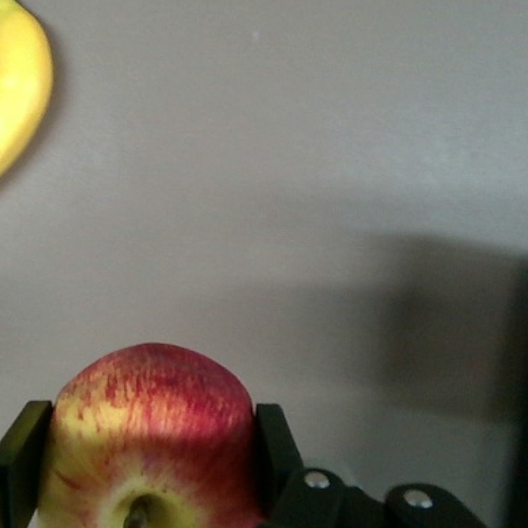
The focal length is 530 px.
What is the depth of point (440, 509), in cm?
10.2
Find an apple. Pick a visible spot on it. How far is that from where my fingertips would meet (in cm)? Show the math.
Where the fingertips would meet: pixel (152, 444), depth ≈ 16.4 cm
Apple: pixel (149, 480), depth ≈ 13.1 cm
Forward = object depth - fingertip depth = 13.1 - 16.4 = -3.3 cm
Right of the fingertips ≈ 0.1 cm
Down from the fingertips ≈ -0.3 cm
Straight-line distance = √(forward² + right² + down²) = √((-3.3)² + 0.1² + (-0.3)²) = 3.3 cm
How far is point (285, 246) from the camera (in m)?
0.378
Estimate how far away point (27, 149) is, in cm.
36.5
